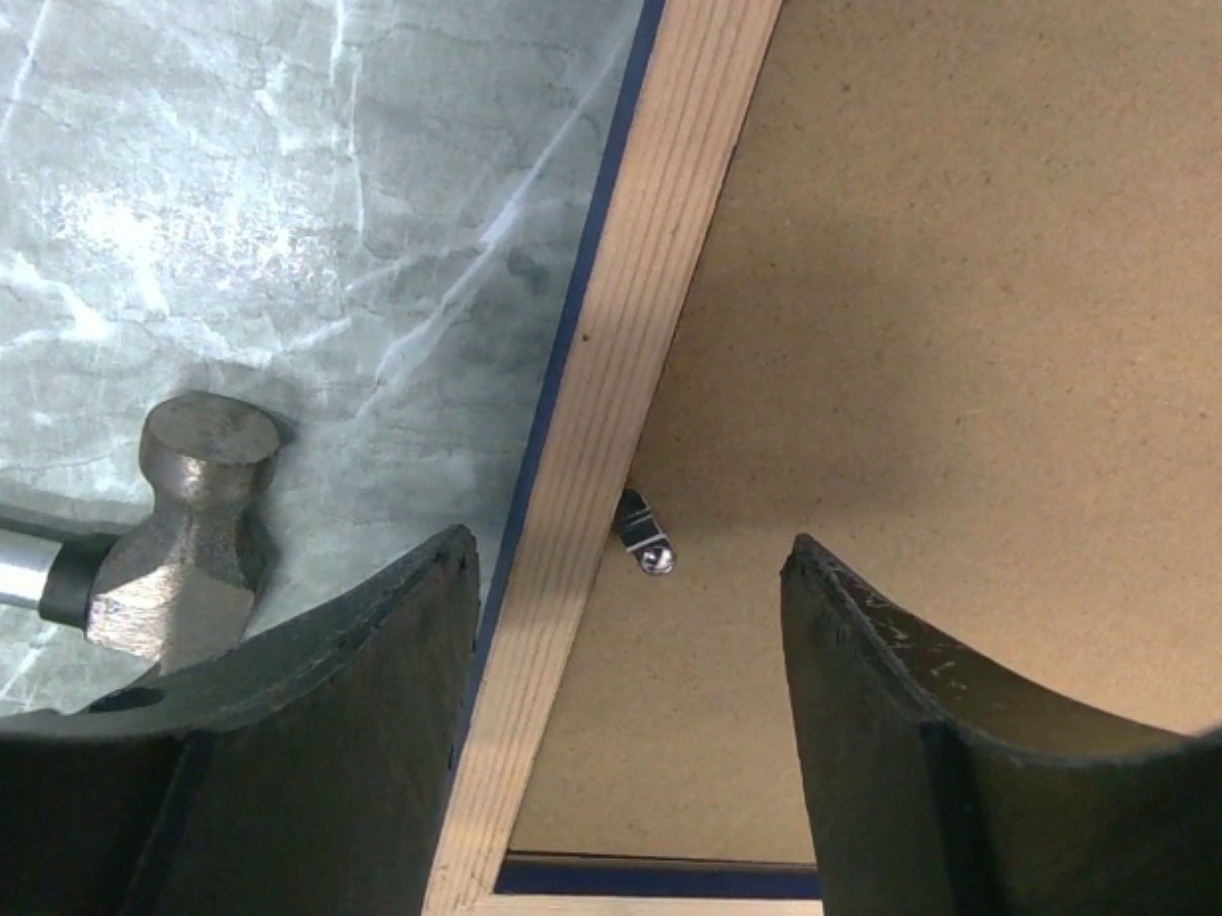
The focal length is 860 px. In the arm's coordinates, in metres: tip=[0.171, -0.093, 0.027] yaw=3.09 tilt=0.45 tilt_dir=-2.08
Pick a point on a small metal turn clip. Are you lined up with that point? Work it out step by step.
Small metal turn clip: at (644, 539)
Going straight down, the gripper lands at: (619, 510)
Gap right in the image ~ 0.004 m
Gap up in the image ~ -0.007 m
Image right, in the arm's axes = (cos(yaw), sin(yaw)) = (cos(3.09), sin(3.09)) = (-0.999, 0.052)
Image up, in the arm's axes = (-sin(yaw), cos(yaw)) = (-0.052, -0.999)
Move = gap right * image right + gap up * image up = 0.004 * (-0.999, 0.052) + (-0.007) * (-0.052, -0.999) = (-0.004, 0.007) m
Target = tip + move = (0.171, -0.093) + (-0.004, 0.007) = (0.167, -0.086) m
Length of the move = sqrt((-0.004)**2 + 0.007**2) = 0.008 m
Lined up (within 0.02 m)? 0.008 < 0.02, so yes
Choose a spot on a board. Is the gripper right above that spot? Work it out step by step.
Board: at (1119, 261)
Going straight down, the gripper lands at: (619, 510)
Gap right in the image ~ 0.090 m
Gap up in the image ~ 0.044 m
Image right, in the arm's axes = (cos(yaw), sin(yaw)) = (cos(3.09), sin(3.09)) = (-0.999, 0.052)
Image up, in the arm's axes = (-sin(yaw), cos(yaw)) = (-0.052, -0.999)
Move = gap right * image right + gap up * image up = 0.090 * (-0.999, 0.052) + 0.044 * (-0.052, -0.999) = (-0.092, -0.039) m
Target = tip + move = (0.171, -0.093) + (-0.092, -0.039) = (0.079, -0.132) m
Length of the move = sqrt((-0.092)**2 + (-0.039)**2) = 0.100 m
Lined up (within 0.02 m)? 0.100 >= 0.02, so no
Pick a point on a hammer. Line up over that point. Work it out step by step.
Hammer: at (191, 529)
Going straight down, the gripper lands at: (619, 510)
Gap right in the image ~ -0.071 m
Gap up in the image ~ 0.007 m (measured parallel to the ground, though from here the point appears below the landing spot)
Image right, in the arm's axes = (cos(yaw), sin(yaw)) = (cos(3.09), sin(3.09)) = (-0.999, 0.052)
Image up, in the arm's axes = (-sin(yaw), cos(yaw)) = (-0.052, -0.999)
Move = gap right * image right + gap up * image up = -0.071 * (-0.999, 0.052) + 0.007 * (-0.052, -0.999) = (0.071, -0.011) m
Target = tip + move = (0.171, -0.093) + (0.071, -0.011) = (0.242, -0.104) m
Length of the move = sqrt(0.071**2 + (-0.011)**2) = 0.072 m
Lined up before the move (within 0.02 m)? 0.072 >= 0.02, so no
